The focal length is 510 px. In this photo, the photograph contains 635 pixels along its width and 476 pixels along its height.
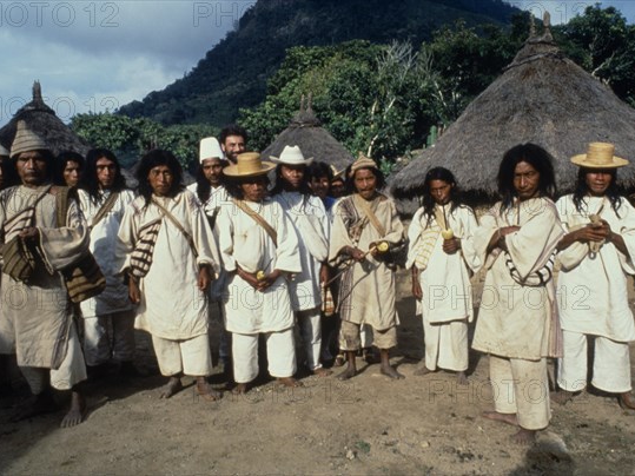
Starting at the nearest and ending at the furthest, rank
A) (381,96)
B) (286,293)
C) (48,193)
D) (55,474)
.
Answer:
(55,474), (48,193), (286,293), (381,96)

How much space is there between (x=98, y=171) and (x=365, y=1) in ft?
259

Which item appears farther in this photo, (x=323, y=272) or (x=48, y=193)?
(x=323, y=272)

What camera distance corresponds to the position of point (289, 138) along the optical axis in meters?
14.8

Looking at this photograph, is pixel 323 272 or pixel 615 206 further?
pixel 323 272

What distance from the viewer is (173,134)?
1205 inches

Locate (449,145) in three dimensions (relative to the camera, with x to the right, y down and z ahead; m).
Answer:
(2.77, -1.94, 10.75)

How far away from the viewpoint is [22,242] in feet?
11.1

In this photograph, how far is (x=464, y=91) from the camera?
26.8m

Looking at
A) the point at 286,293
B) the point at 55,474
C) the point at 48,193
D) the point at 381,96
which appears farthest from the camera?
the point at 381,96

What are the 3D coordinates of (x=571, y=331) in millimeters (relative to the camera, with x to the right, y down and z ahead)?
(2057, 757, 4161)

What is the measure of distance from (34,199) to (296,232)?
2.11m

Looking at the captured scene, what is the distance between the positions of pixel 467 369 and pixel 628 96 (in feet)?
76.8

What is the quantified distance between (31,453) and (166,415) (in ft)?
3.04

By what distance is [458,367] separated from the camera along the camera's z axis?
455 centimetres

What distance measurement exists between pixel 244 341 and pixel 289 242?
92 centimetres

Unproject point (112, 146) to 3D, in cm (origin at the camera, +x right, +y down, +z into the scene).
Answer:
(-1106, -493, 2734)

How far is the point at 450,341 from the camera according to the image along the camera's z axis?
4.58 metres

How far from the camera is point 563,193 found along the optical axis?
931 centimetres

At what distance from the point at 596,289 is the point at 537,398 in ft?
3.93

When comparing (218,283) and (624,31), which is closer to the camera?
(218,283)

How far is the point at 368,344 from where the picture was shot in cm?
504

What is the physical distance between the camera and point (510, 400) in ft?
11.9
